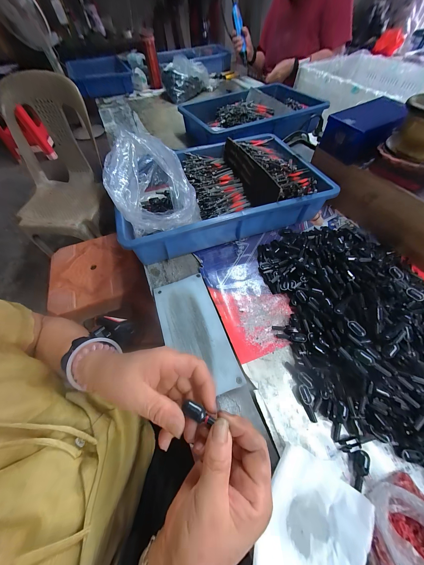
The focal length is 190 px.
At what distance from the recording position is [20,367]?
21.5 cm

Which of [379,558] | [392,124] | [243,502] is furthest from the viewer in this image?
[392,124]

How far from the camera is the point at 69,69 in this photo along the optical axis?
3.772 feet

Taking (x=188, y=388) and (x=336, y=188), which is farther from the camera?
(x=336, y=188)

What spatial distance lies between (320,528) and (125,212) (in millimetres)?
459

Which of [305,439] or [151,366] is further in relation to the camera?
[305,439]

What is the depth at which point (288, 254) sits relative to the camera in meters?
0.371

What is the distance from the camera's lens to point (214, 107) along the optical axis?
0.706 metres

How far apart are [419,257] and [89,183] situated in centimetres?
136.1

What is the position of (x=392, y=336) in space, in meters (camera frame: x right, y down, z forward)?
(0.231, 0.069, 0.247)

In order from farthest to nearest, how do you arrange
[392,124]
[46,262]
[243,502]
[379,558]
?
[46,262]
[392,124]
[379,558]
[243,502]

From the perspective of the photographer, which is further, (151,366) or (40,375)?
(40,375)

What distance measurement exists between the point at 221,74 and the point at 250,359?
1501mm

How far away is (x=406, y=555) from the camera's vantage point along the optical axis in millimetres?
177

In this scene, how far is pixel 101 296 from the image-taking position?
22.17 inches

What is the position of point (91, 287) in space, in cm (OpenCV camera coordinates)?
(-36.5, 1.5, 58.6)

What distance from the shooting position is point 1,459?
17.6 cm

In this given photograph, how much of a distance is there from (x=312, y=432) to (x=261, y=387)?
75mm

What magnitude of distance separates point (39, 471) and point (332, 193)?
22.82 inches

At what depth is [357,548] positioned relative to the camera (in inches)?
7.18

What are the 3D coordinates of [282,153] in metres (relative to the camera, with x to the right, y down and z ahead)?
(0.180, -0.327, 0.491)

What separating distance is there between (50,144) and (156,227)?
2.689 m

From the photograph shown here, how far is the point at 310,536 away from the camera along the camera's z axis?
0.192 meters
